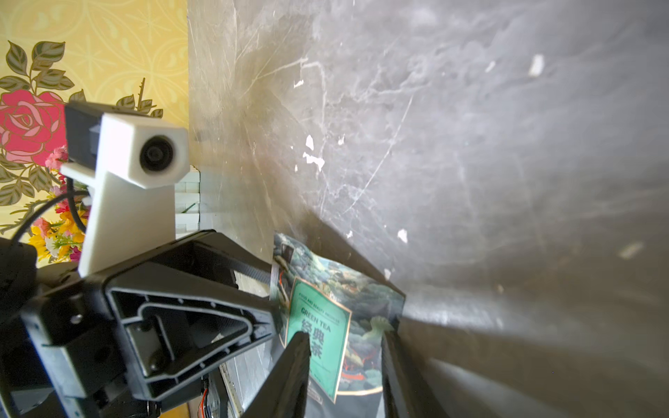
State how much farther from the camera pixel [118, 242] is than pixel [430, 268]. 45 mm
Camera distance of pixel [266, 155]? 197 mm
i need the depth for pixel [135, 250] 139 mm
Is pixel [135, 220] farther from the camera than pixel [94, 364], or is it the other way around? pixel [135, 220]
How far away from the viewer does pixel [364, 34] sit? 107 mm
